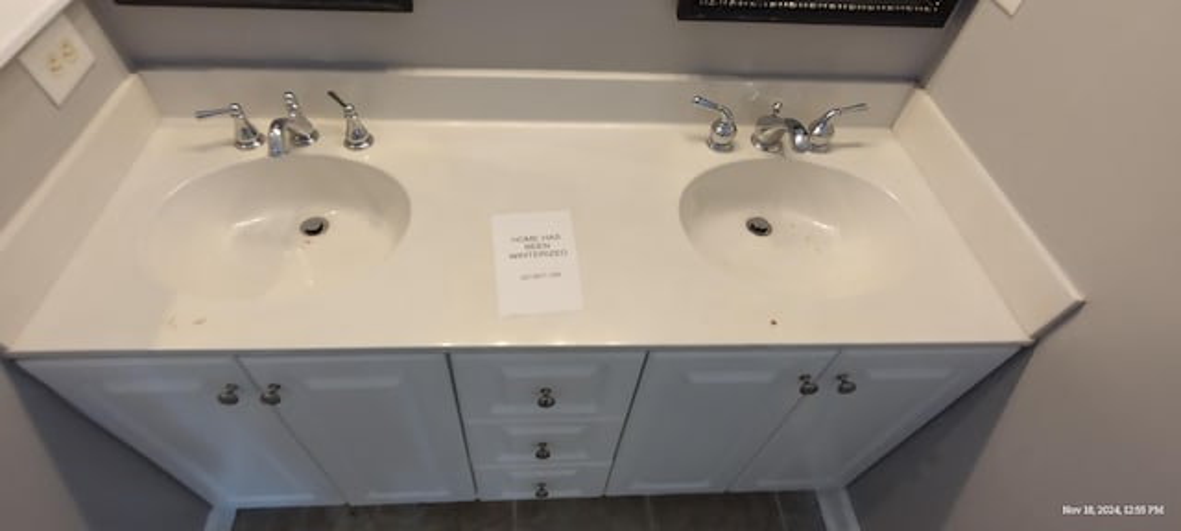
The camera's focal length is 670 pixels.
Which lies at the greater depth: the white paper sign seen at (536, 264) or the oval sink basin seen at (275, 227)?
The oval sink basin.
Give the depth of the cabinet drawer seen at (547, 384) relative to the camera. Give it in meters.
Around 1.081 m.
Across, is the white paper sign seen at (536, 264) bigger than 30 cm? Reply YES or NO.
NO.
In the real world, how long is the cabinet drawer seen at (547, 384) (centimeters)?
Around 29.0 cm.
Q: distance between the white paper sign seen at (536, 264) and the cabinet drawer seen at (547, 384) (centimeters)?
Around 19.8 cm.
